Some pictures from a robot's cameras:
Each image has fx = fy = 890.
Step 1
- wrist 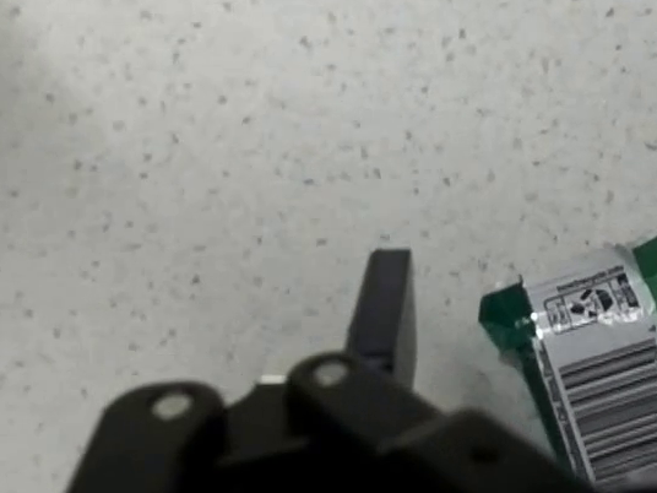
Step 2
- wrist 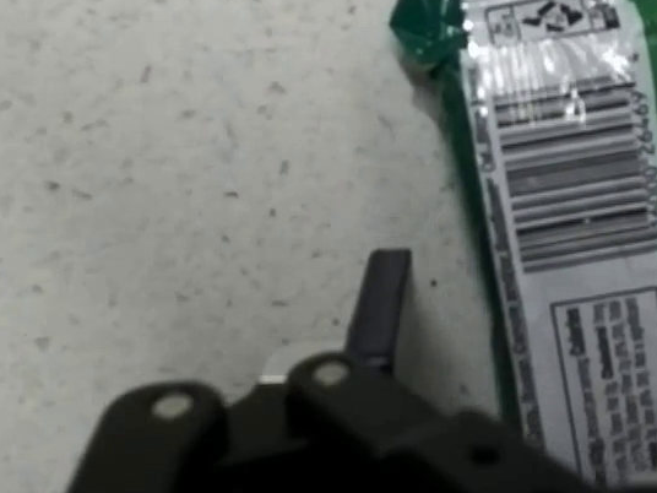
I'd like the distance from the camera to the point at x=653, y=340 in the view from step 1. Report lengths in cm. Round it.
21 centimetres
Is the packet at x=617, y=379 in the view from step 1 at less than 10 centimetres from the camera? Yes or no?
no
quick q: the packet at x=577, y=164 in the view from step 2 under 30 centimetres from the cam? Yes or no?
yes
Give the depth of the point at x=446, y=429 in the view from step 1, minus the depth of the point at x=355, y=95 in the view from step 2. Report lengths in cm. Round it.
-8 centimetres
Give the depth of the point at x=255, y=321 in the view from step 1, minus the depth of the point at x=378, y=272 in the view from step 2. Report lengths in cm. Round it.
11 centimetres
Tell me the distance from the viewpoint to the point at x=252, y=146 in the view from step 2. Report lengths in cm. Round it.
18 centimetres
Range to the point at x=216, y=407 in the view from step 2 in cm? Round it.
11 centimetres
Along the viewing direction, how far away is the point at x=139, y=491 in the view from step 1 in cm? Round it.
10 centimetres
